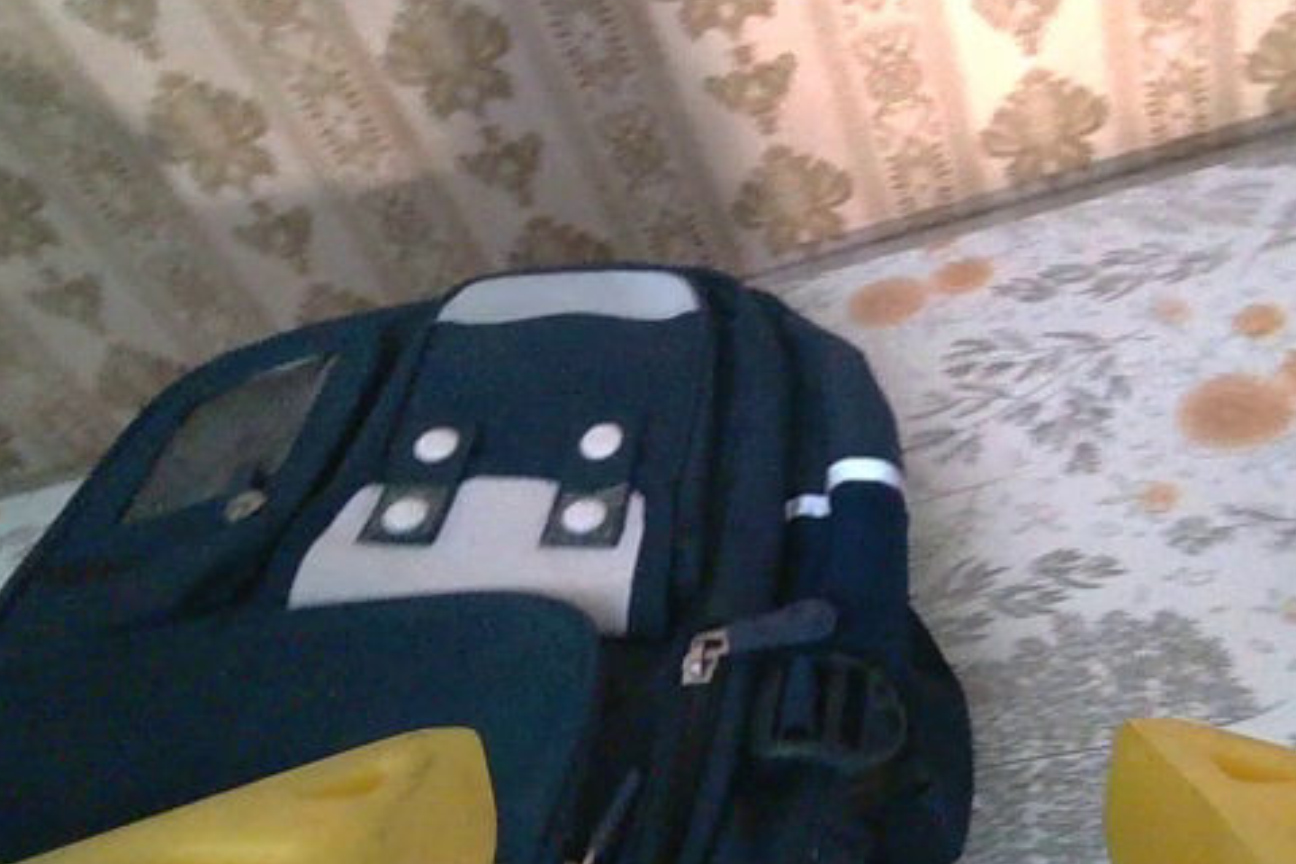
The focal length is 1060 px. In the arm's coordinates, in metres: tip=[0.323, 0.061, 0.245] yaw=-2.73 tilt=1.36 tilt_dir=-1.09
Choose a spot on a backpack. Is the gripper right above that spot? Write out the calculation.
Backpack: at (571, 514)
Spot straight below the gripper: below the picture
Error right in the picture ≈ -0.104 m
Error up in the picture ≈ 0.171 m
Picture right, in the arm's axes = (cos(yaw), sin(yaw)) = (cos(-2.73), sin(-2.73)) = (-0.916, -0.400)
Picture up, in the arm's axes = (-sin(yaw), cos(yaw)) = (0.400, -0.916)
Move = error right × picture right + error up × picture up = -0.104 × (-0.916, -0.400) + 0.171 × (0.400, -0.916) = (0.164, -0.115) m
Goal = tip + move = (0.323, 0.061) + (0.164, -0.115) = (0.487, -0.054) m
Distance to move = √(0.164² + (-0.115)²) = 0.200 m
Lined up (within 0.02 m)? 0.200 ≥ 0.02, so no
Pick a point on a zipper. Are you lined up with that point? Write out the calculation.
Zipper: at (805, 622)
Spot straight below the gripper: below the picture
Error right in the picture ≈ -0.037 m
Error up in the picture ≈ 0.127 m
Picture right, in the arm's axes = (cos(yaw), sin(yaw)) = (cos(-2.73), sin(-2.73)) = (-0.916, -0.400)
Picture up, in the arm's axes = (-sin(yaw), cos(yaw)) = (0.400, -0.916)
Move = error right × picture right + error up × picture up = -0.037 × (-0.916, -0.400) + 0.127 × (0.400, -0.916) = (0.085, -0.102) m
Goal = tip + move = (0.323, 0.061) + (0.085, -0.102) = (0.408, -0.041) m
Distance to move = √(0.085² + (-0.102)²) = 0.133 m
Lined up (within 0.02 m)? 0.133 ≥ 0.02, so no
